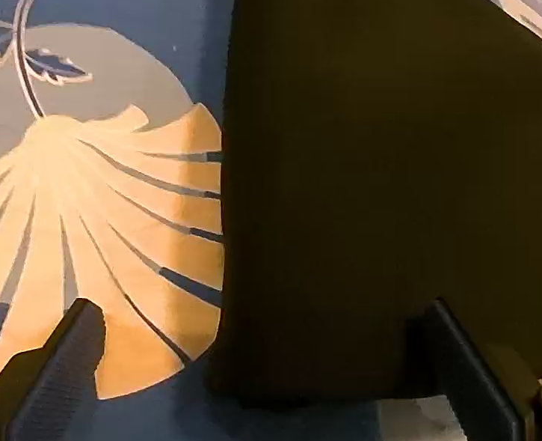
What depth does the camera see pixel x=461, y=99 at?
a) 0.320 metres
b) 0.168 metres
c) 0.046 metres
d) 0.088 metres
b
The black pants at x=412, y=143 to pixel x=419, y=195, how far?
0.019 metres.
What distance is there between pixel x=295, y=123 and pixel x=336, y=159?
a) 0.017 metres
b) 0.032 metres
a
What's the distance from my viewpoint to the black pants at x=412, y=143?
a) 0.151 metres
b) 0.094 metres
a
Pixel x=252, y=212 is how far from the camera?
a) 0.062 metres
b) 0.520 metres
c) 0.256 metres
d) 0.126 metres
d
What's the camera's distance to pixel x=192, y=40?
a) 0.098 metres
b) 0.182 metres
b
